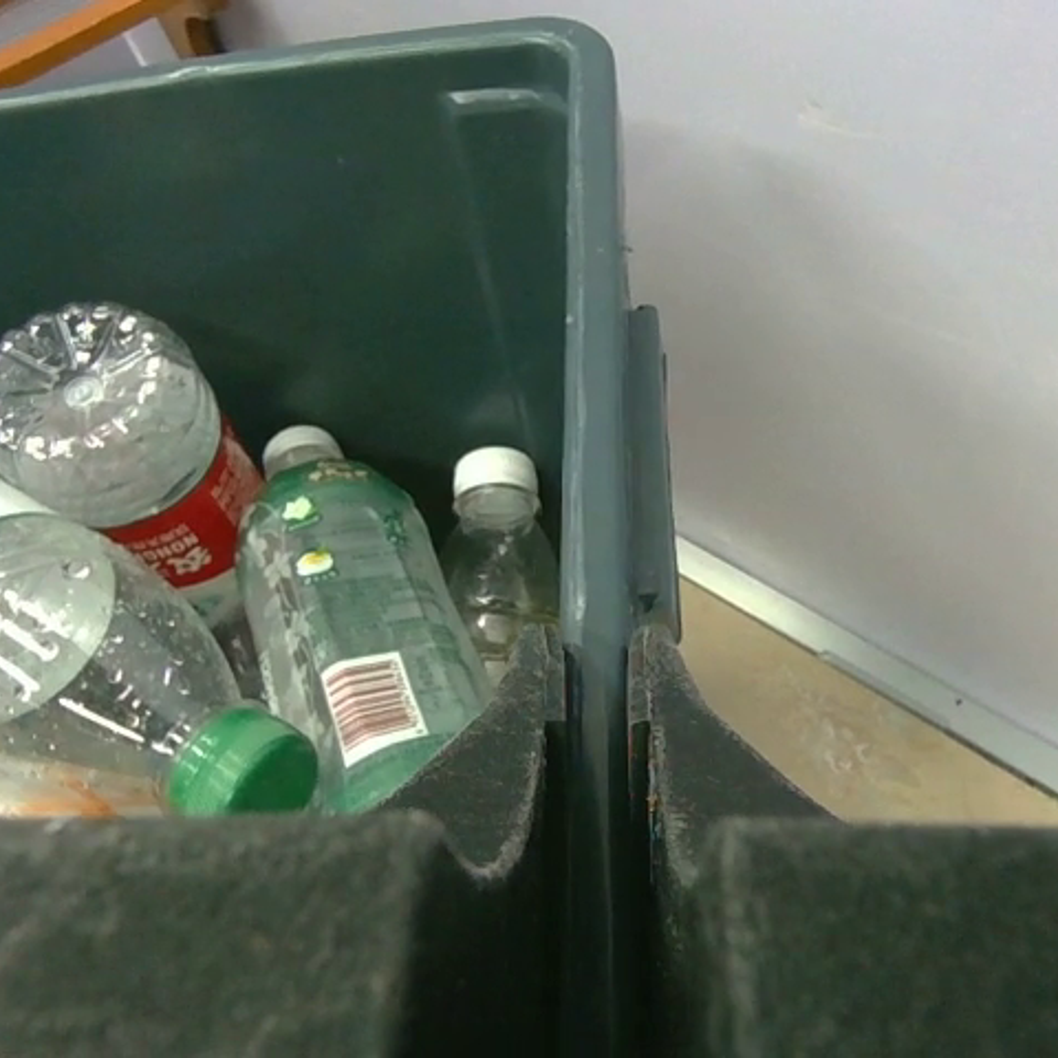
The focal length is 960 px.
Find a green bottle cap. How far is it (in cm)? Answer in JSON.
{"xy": [245, 770], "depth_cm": 20.7}
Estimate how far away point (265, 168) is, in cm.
26.0
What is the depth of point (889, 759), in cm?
47.3
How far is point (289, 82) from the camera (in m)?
0.244
